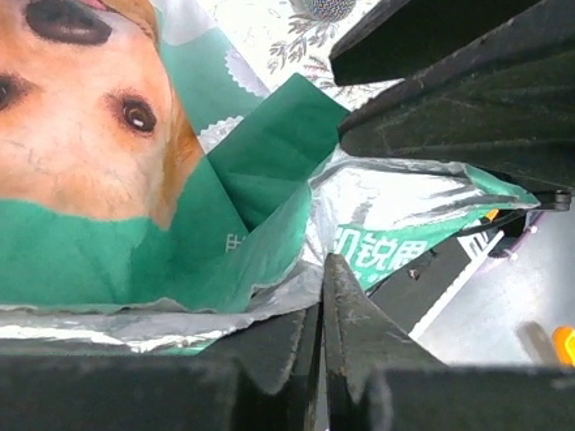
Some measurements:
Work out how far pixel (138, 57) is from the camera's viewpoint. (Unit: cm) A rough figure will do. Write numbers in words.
Sixteen centimetres
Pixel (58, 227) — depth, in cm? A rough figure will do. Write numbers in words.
Twelve centimetres
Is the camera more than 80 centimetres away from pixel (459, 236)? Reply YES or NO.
NO
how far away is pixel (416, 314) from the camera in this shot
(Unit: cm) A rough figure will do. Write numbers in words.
Fifty-three centimetres
